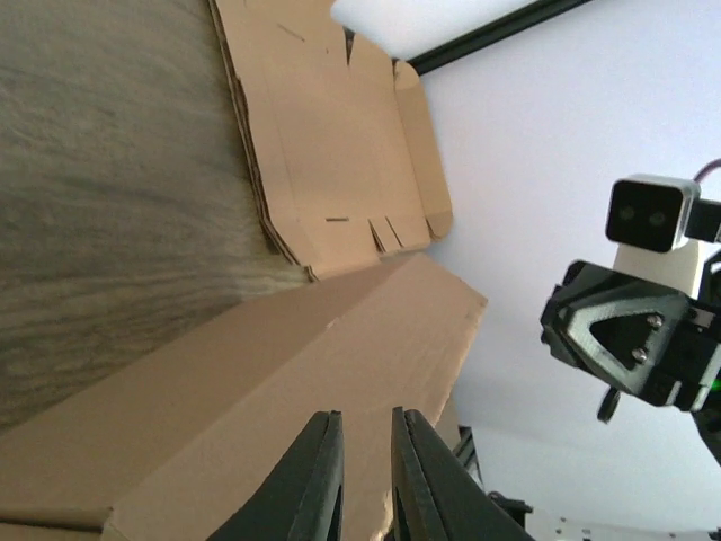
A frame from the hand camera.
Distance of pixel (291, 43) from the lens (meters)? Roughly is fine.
0.58m
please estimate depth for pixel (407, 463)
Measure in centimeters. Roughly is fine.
7cm
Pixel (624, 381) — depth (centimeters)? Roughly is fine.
25cm
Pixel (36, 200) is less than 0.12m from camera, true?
no
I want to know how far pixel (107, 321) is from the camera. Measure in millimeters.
298mm
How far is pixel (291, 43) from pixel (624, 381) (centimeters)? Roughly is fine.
55cm
